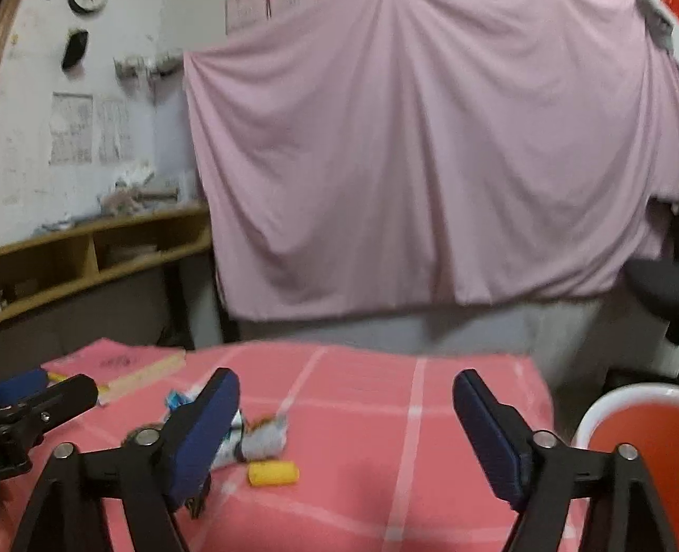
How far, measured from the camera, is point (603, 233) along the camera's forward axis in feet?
2.444

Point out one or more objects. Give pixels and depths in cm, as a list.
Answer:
- wrappers (261, 439): 18.9 cm

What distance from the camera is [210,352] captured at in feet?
1.236

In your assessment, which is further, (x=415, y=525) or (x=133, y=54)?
(x=133, y=54)

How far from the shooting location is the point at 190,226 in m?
1.088

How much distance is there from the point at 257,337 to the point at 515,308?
3.125ft

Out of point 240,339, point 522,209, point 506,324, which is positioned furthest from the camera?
point 240,339

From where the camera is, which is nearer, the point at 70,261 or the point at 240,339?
the point at 70,261

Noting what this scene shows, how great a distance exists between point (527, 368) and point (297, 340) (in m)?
0.969

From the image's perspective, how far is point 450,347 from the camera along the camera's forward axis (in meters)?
1.015

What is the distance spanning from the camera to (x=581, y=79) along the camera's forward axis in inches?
25.70

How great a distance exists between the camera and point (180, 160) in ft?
3.759

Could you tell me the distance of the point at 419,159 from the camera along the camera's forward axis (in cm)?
86.9

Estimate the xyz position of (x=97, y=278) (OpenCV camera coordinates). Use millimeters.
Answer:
(-613, 2, 653)

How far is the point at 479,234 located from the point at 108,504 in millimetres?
967

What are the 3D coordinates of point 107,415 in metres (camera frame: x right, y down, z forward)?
(-0.227, 0.134, 0.233)

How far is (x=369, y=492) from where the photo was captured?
159 millimetres

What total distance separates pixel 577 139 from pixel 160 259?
1.313 metres
